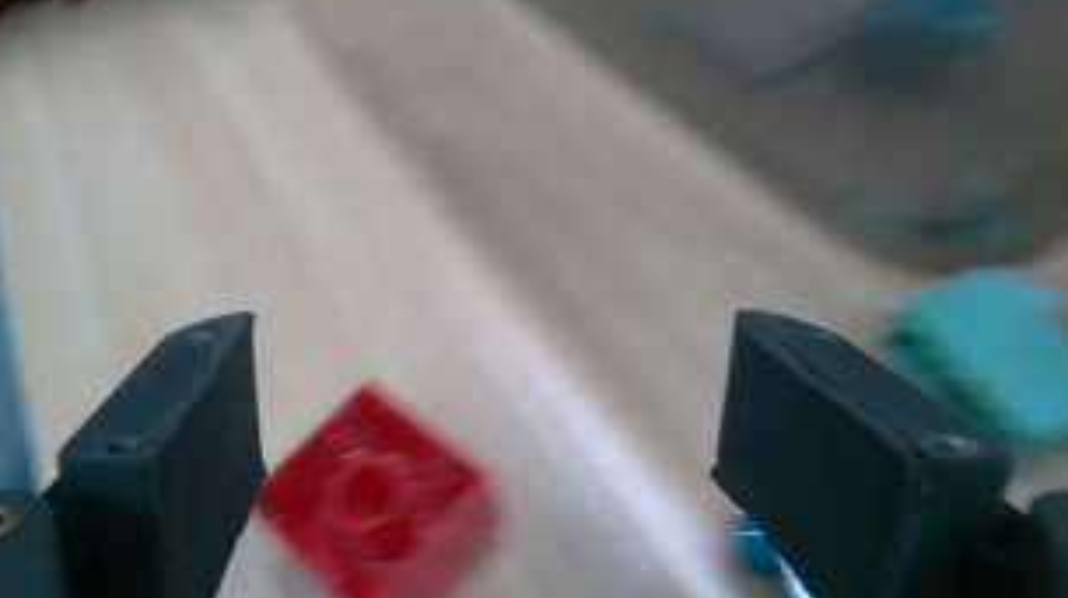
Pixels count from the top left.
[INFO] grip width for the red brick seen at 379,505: 1.4 in.
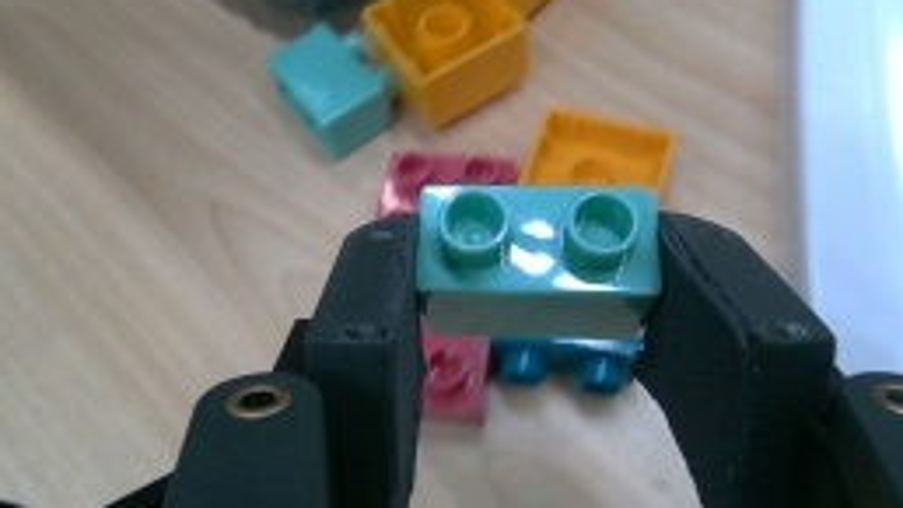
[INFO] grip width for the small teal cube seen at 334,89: 0.9 in.
